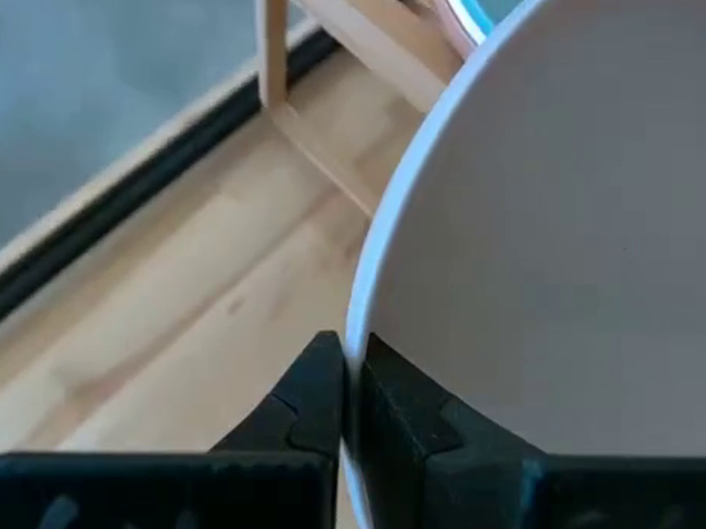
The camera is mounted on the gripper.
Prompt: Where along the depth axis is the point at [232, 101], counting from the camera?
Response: Around 393mm.

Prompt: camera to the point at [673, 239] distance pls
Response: Around 137mm.

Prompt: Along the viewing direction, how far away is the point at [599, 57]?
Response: Around 112mm.

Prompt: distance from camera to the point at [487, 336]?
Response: Around 126mm.

